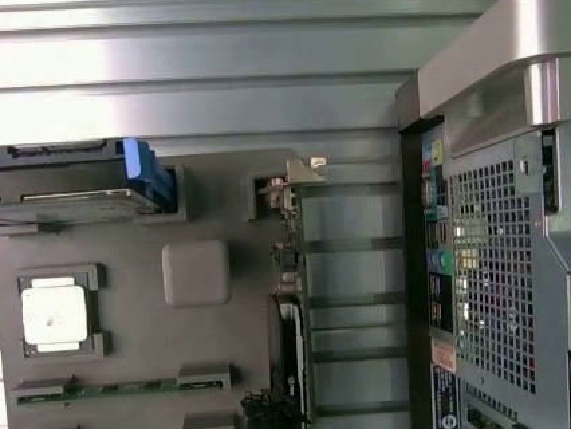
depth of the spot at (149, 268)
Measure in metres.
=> I'd estimate 0.362 m.
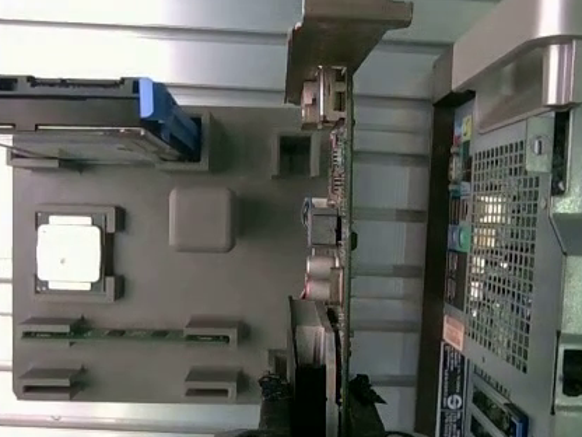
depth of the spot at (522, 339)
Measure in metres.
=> I'd estimate 0.259 m.
